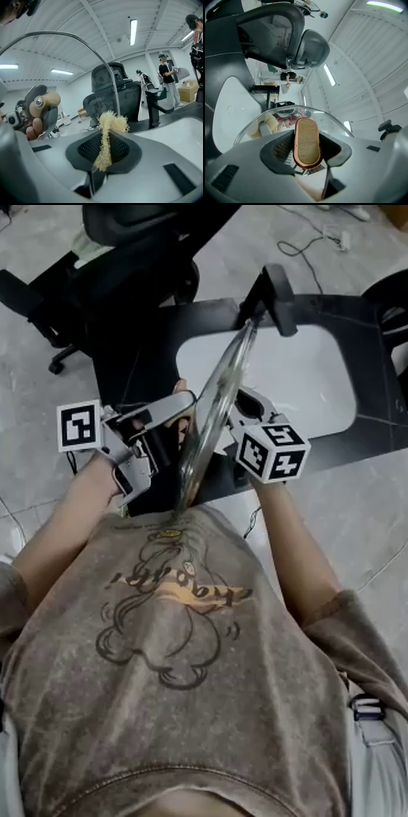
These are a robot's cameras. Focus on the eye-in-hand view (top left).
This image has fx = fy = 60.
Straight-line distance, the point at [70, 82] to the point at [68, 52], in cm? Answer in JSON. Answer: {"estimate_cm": 278.5}
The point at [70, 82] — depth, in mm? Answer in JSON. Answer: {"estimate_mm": 4284}
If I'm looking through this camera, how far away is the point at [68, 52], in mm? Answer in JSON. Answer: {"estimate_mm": 1759}
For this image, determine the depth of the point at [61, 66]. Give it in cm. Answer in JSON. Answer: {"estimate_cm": 232.0}
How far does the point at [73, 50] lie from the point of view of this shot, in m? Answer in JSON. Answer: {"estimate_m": 1.728}
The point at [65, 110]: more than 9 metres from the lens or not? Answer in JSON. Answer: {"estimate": false}
